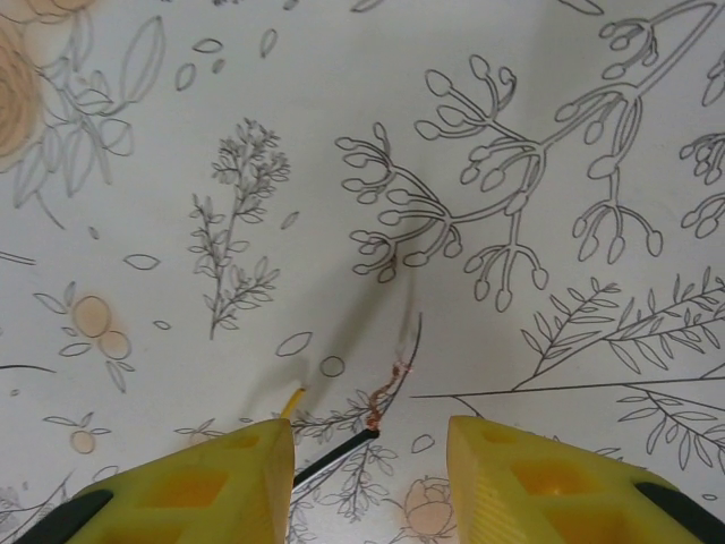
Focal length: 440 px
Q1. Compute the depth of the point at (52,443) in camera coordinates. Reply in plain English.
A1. The camera is 14 cm from the point at (52,443).

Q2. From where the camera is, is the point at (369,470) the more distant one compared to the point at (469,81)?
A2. Yes.

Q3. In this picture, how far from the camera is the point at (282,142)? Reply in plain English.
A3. Around 10 cm.

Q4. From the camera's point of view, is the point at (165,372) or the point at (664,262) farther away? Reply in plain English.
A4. I'd go with the point at (165,372).

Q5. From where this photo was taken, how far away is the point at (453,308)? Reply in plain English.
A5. I'd say 10 cm.

